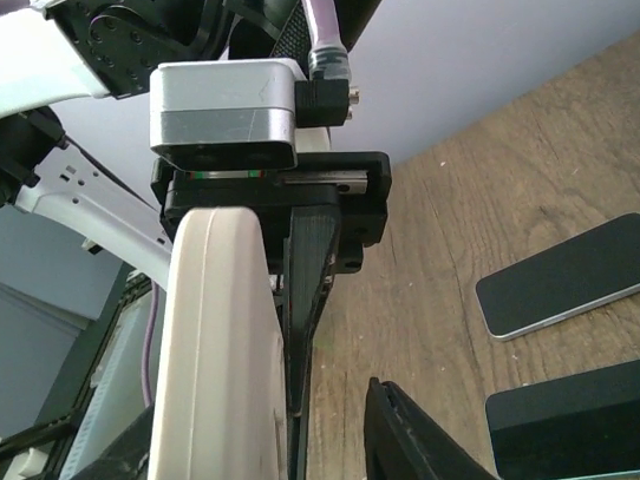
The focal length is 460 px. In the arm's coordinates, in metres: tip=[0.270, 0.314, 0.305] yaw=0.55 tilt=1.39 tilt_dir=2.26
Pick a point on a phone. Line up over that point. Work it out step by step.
Phone: pixel (606, 264)
Spot straight below the gripper: below the image
Offset right in the image ≈ 0.112 m
Offset up in the image ≈ 0.230 m
Image right, in the arm's axes = (cos(yaw), sin(yaw)) = (cos(0.55), sin(0.55)) = (0.853, 0.523)
Image up, in the arm's axes = (-sin(yaw), cos(yaw)) = (-0.523, 0.853)
Move = offset right * image right + offset up * image up = 0.112 * (0.853, 0.523) + 0.230 * (-0.523, 0.853) = (-0.025, 0.255) m
New position = tip + move = (0.270, 0.314) + (-0.025, 0.255) = (0.245, 0.569) m
Length of the move = sqrt((-0.025)^2 + 0.255^2) = 0.256 m
Lined up to begin with (within 0.02 m)? 0.256 >= 0.02, so no
